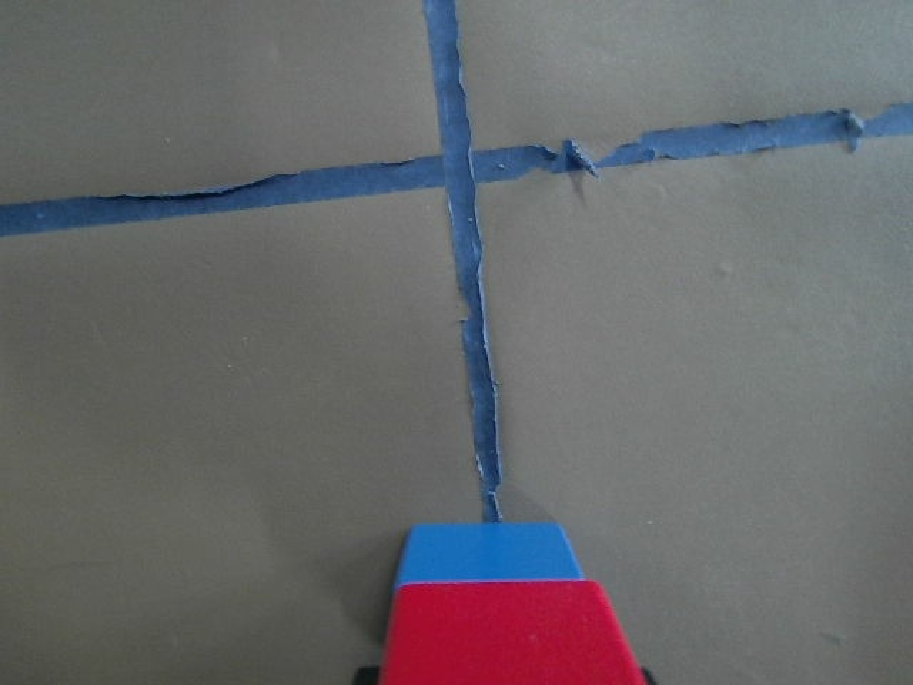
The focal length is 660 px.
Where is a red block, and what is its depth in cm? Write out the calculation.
Location: (549, 631)
Opposite edges: (388, 632), (622, 632)
Apparent size = 622 - 388 = 234 px
True size: about 5.1 cm
Distance from the camera = focal length * true size / apparent size = 660 * 5.1 / 234 = 14.4 cm
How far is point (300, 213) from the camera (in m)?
0.212
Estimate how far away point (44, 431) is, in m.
0.215
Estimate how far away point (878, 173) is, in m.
0.211
